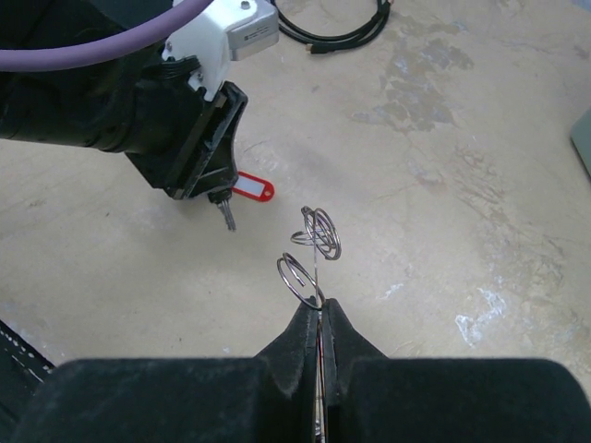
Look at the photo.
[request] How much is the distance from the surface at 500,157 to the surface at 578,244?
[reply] 12.2 centimeters
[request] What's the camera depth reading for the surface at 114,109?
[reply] 22.8 centimeters
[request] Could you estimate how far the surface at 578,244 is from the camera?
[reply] 39.6 centimeters
